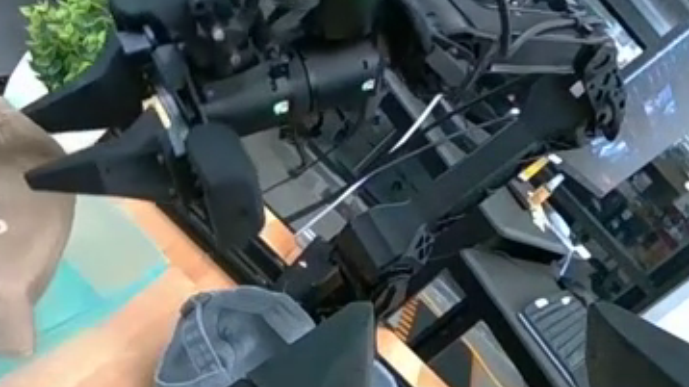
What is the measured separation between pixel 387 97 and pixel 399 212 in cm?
21.1

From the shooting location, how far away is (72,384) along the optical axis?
46.5 centimetres

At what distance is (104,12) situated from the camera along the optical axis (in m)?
0.578

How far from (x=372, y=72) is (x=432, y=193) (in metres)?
0.269

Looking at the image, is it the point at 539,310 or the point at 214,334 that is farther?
the point at 539,310

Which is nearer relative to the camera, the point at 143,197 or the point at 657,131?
the point at 143,197

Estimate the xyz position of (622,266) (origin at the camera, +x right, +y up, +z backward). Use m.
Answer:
(1.648, -0.431, -3.532)

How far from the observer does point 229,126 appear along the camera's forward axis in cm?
35.5

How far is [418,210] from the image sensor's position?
63.2cm

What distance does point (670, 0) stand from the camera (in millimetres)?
3155

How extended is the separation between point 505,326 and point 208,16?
37.40 inches

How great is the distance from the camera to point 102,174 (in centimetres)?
33.9

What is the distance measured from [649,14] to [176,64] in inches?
135.86

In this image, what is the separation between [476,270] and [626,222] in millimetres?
2686

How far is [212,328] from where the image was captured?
52.4 centimetres

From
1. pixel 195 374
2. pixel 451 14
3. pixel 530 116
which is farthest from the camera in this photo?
pixel 530 116

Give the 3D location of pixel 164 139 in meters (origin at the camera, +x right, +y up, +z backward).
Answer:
(-0.093, 0.028, -0.339)

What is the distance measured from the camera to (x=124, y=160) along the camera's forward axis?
1.115 feet

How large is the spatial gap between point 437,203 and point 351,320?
0.542 meters

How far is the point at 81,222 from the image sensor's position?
0.541 meters

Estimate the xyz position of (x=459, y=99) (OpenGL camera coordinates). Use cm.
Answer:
(7.9, 6.4, -42.3)

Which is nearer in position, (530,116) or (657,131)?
(530,116)

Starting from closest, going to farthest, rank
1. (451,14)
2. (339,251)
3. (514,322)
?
(451,14) → (339,251) → (514,322)
